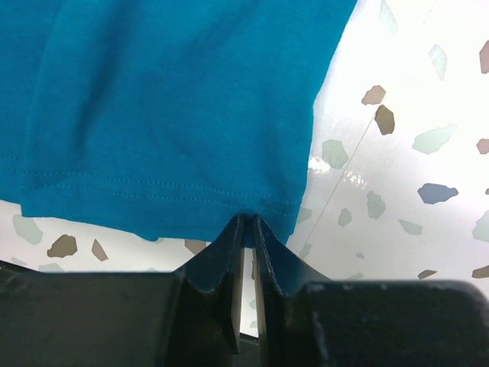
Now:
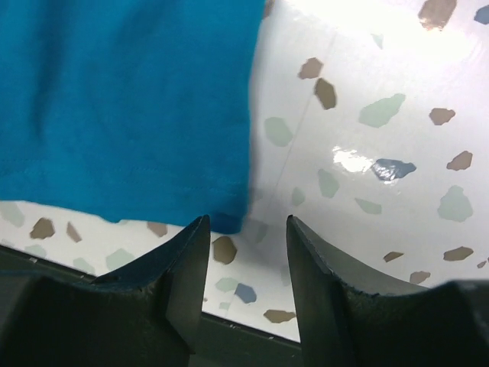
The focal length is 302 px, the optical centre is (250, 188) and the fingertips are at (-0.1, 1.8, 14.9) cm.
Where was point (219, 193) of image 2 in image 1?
[269, 212]
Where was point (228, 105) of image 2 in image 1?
[291, 125]
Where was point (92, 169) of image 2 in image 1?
[134, 184]
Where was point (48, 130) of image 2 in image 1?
[91, 141]
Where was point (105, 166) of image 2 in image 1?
[149, 181]
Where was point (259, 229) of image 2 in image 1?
[302, 248]
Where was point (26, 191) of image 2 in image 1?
[58, 207]
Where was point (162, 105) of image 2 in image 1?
[222, 121]
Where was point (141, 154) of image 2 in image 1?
[191, 170]
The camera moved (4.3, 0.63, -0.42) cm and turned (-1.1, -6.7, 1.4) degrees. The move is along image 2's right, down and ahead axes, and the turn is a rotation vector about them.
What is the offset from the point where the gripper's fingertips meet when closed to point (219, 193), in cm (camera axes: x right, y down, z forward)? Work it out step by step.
Match in image 1: (269, 212)
Lens distortion: small
Corrected for the turn = (269, 212) rotated by (1.1, 6.7, -1.4) degrees = (305, 206)
Parallax in x = 305 - 219 = 86 px
Pixels from centre = 305 - 250 = 55 px
Depth = (focal length * move right - pixels from centre * move ahead) / parallax = (302 * 4.3 - 55 * (-0.42)) / 86 = (1298.6 - (-23.1)) / 86 = 1321.7 / 86 = 15.4 cm
Right of the camera = (x - centre x) * depth / focal length = (219 - 250) * 15.4 / 302 = -1.6 cm
Down from the camera = (y - centre y) * depth / focal length = (193 - 188) * 15.4 / 302 = 0.3 cm
From the fingertips = (right, down, depth) - fingertips = (-1.6, 0.3, 15.4) - (-0.1, 1.8, 14.9) = (-1.5, -1.5, 0.5) cm
Would the fingertips close on that exact spot? maybe
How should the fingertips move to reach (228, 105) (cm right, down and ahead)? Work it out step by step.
Match in image 1: (291, 125)
Lens distortion: small
Corrected for the turn = (291, 125) rotated by (1.1, 6.7, -1.4) degrees = (326, 116)
Parallax in x = 326 - 228 = 98 px
Pixels from centre = 326 - 250 = 76 px
Depth = (focal length * move right - pixels from centre * move ahead) / parallax = (302 * 4.3 - 76 * (-0.42)) / 98 = (1298.6 - (-31.92)) / 98 = 1330.52 / 98 = 13.6 cm
Right of the camera = (x - centre x) * depth / focal length = (228 - 250) * 13.6 / 302 = -1.0 cm
Down from the camera = (y - centre y) * depth / focal length = (105 - 188) * 13.6 / 302 = -3.7 cm
From the fingertips = (right, down, depth) - fingertips = (-1.0, -3.7, 13.6) - (-0.1, 1.8, 14.9) = (-0.9, -5.5, -1.3) cm
Would the fingertips close on that exact spot? no
